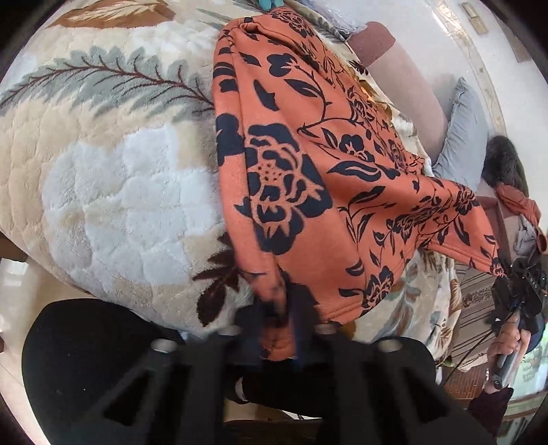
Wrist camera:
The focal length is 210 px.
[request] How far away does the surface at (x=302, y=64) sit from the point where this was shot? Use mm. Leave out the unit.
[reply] 141
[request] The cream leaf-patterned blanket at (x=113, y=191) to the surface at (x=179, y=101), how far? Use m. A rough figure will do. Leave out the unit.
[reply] 0.07
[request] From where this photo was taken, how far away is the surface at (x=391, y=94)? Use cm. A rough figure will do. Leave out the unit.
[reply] 50
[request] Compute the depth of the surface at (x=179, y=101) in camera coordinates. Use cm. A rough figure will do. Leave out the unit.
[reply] 10
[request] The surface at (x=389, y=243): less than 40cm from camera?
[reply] Yes.
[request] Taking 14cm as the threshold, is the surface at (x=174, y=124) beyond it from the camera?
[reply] No.
